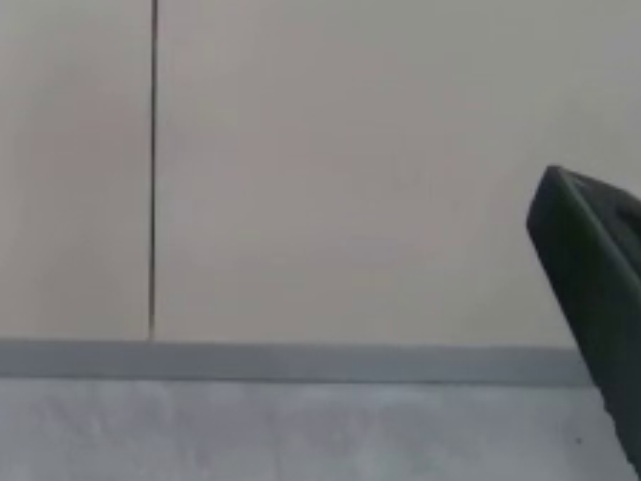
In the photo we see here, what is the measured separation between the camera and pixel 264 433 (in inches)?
36.96

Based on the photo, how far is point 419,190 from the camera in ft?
2.567

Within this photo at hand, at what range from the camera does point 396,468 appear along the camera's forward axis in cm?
93.3

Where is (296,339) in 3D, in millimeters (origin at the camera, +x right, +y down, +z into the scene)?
(-27, 93, 894)

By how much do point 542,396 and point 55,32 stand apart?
25.11 inches

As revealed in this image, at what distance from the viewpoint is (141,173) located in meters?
0.731

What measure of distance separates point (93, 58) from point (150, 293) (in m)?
0.251

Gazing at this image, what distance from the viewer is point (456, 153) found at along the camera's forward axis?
0.761m

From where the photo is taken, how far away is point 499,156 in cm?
76.6

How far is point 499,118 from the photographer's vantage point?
74.1cm

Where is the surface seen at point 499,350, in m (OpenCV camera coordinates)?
(0.171, 0.110, 0.985)

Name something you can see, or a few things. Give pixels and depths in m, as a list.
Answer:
- cupboard doors (153, 7): 0.631 m

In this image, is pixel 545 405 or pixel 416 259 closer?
pixel 416 259

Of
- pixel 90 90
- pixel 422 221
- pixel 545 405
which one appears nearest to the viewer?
pixel 90 90

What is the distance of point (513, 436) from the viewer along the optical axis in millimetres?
980

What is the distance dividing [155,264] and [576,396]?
1.568 feet

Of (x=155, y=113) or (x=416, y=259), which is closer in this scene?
(x=155, y=113)

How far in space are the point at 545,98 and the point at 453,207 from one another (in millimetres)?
116
